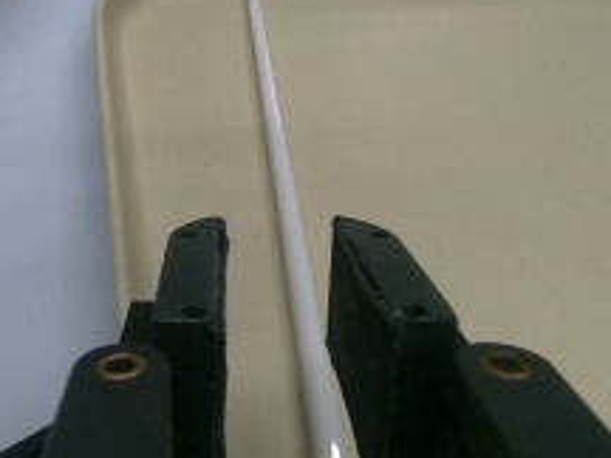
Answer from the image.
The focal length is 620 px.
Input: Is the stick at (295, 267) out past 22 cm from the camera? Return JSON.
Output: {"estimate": false}
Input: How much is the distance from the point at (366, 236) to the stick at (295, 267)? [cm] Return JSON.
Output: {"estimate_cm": 6.5}
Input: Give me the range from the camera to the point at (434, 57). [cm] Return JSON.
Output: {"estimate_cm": 22.1}
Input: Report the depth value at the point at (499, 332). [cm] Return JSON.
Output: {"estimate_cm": 16.3}
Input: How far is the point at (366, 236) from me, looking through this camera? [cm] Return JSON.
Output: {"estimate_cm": 9.7}
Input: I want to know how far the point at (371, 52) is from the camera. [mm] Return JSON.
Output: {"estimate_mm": 217}
